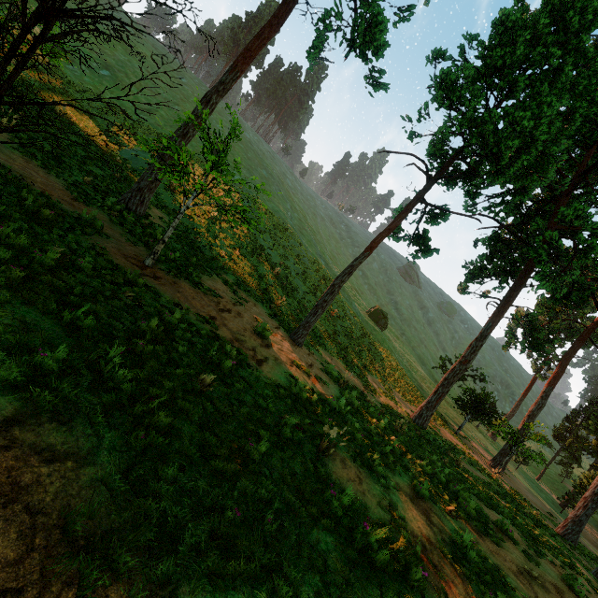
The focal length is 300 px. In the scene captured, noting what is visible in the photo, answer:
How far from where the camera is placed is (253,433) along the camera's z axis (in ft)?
18.4

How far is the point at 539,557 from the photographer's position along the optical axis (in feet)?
31.3

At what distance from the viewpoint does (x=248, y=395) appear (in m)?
6.70

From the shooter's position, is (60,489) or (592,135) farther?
(592,135)

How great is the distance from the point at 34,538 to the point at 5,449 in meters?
0.88

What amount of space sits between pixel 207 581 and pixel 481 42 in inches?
795

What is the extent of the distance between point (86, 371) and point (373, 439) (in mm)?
8162

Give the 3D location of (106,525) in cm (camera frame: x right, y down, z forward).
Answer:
(-185, 218, 287)

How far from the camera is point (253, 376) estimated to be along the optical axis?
25.3 feet

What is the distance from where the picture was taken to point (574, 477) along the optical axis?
60375 millimetres

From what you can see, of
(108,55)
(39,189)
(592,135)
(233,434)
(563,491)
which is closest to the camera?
(233,434)

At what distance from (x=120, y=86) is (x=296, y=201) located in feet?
129

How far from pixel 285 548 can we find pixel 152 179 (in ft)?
46.9

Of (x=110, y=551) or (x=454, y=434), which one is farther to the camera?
(x=454, y=434)

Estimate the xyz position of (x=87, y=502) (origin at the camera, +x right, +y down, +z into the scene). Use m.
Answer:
(-2.04, 1.96, 2.89)

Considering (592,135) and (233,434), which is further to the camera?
(592,135)

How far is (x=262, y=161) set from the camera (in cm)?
5759

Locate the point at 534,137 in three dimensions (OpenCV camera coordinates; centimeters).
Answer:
(977, -668, 1238)

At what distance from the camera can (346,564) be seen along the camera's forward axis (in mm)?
4492

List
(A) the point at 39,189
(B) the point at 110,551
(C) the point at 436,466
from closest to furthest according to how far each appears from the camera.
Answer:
(B) the point at 110,551 → (A) the point at 39,189 → (C) the point at 436,466

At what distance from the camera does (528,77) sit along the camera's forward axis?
14.4 meters

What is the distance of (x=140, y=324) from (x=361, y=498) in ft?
18.7

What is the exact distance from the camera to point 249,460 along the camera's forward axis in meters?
4.91
